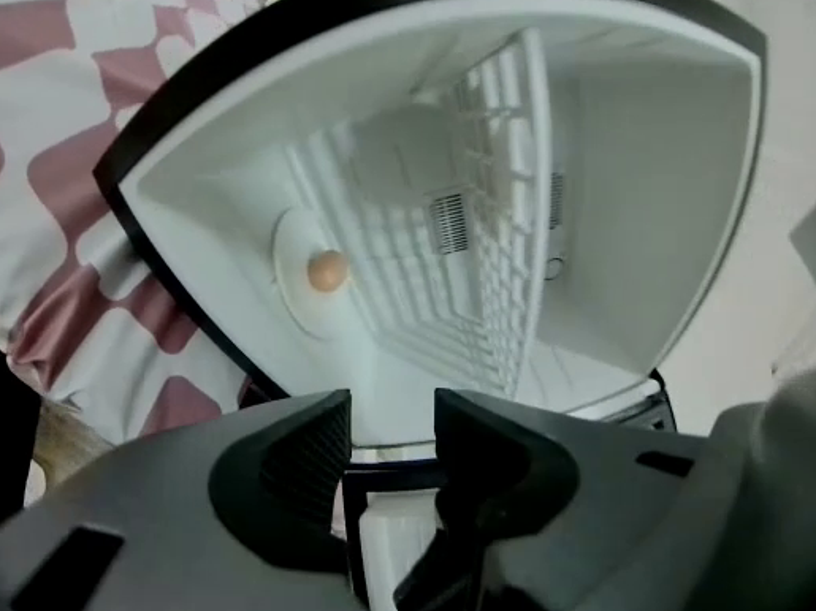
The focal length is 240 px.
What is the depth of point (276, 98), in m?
0.08
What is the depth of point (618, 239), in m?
0.24
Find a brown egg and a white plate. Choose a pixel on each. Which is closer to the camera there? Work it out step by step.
Brown egg: pixel (327, 273), depth ≈ 25.8 cm
White plate: pixel (290, 292), depth ≈ 22.5 cm
Compare the depths: 22.5 < 25.8
Answer: white plate
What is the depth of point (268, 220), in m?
0.21
